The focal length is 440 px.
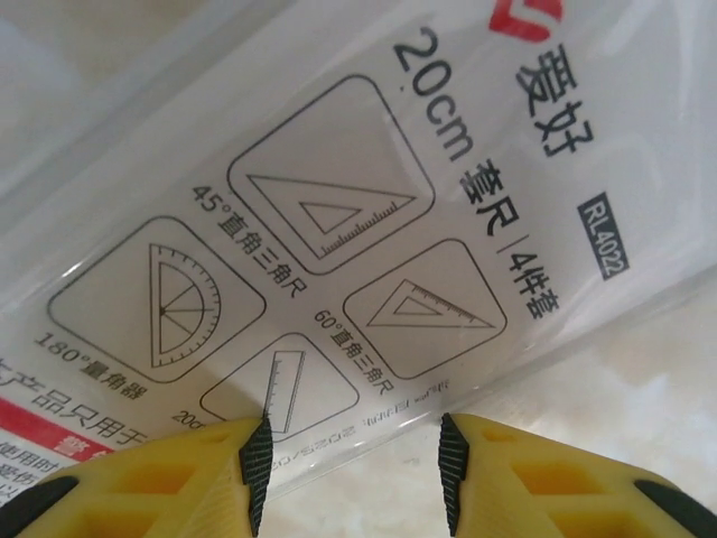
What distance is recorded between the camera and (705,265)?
0.085 m

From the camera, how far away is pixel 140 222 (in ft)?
0.233

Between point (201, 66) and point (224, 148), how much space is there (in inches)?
0.46

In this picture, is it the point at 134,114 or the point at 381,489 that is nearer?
the point at 134,114

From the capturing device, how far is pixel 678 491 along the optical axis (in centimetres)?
6.1

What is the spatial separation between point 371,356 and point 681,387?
0.242 ft

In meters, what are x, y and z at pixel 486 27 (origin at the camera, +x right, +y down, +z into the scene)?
(0.019, -0.035, 0.062)

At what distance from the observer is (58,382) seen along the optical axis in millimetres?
82

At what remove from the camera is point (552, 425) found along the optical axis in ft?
0.336

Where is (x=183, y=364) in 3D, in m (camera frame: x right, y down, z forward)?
(-0.032, 0.017, 0.083)

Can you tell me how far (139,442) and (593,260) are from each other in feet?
0.315

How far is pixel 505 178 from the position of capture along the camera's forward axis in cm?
7.1

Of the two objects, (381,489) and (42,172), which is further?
(381,489)

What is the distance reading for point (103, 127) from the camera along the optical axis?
2.59 inches

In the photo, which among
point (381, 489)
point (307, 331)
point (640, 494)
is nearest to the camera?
point (640, 494)

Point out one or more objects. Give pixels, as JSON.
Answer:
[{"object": "clear ruler-set packet", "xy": [337, 214]}]

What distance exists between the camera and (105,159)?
0.221 ft
